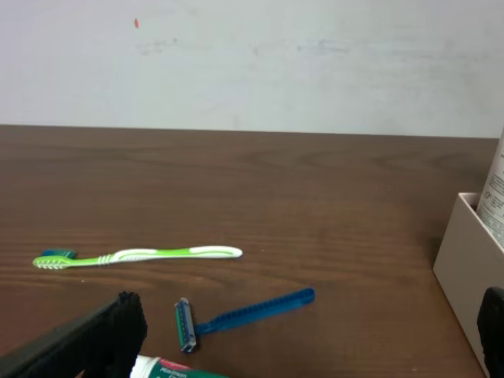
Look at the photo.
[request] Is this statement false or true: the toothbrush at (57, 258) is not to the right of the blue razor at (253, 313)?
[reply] True
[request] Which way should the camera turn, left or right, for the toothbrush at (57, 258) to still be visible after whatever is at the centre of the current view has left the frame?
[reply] Left
